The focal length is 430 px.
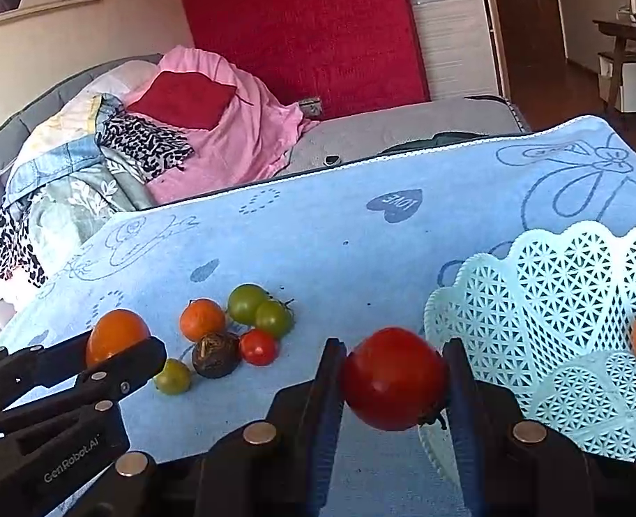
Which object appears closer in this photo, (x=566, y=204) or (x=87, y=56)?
(x=566, y=204)

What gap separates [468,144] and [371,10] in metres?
2.683

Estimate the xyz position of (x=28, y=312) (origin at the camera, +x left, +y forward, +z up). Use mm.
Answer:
(412, 501, -76)

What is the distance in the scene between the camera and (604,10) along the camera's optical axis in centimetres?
270.8

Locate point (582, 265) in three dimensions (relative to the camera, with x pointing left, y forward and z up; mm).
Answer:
(-159, 225, -5)

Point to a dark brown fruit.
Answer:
(215,355)

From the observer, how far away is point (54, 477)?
0.104 metres

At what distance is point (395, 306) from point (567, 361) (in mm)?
136

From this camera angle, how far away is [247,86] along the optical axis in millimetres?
2138

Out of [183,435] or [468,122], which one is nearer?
[183,435]

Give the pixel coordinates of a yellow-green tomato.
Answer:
(172, 376)

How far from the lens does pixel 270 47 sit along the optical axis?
3.042 metres

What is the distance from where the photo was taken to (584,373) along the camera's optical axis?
197 mm

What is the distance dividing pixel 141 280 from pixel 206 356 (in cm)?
21.8

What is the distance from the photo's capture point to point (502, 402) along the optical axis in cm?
8.3

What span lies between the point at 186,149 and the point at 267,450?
151.8 cm

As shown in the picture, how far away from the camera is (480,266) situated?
0.721 feet

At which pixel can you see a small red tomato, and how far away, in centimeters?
(259, 346), 29.8 centimeters

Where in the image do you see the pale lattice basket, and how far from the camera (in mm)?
[570, 268], 226 mm

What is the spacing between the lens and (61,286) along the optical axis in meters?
0.540

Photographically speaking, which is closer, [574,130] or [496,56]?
[574,130]
